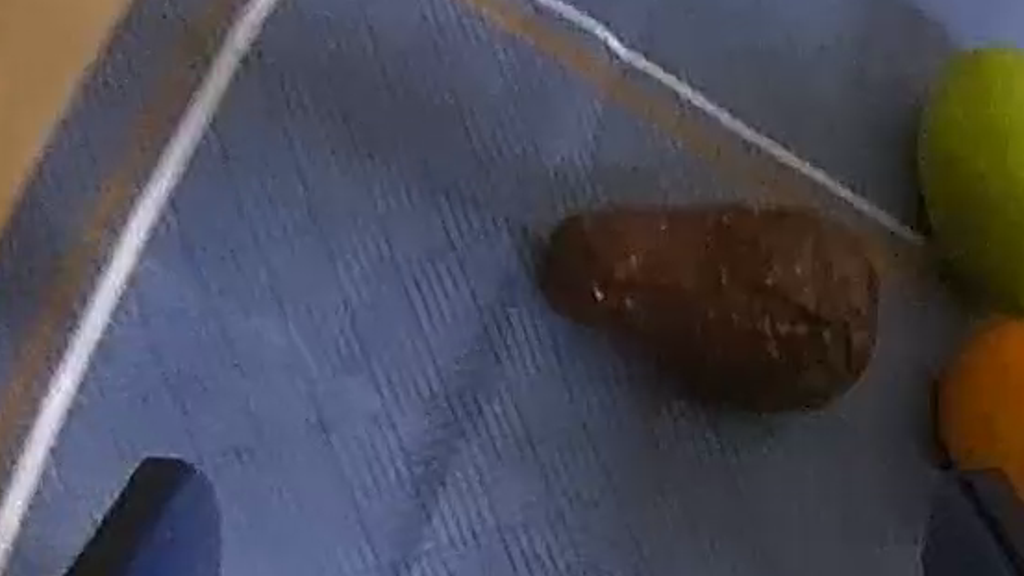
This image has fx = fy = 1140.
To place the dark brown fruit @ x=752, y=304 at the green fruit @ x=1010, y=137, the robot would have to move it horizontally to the right in the image.
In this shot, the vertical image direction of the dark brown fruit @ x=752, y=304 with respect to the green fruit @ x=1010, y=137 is down.
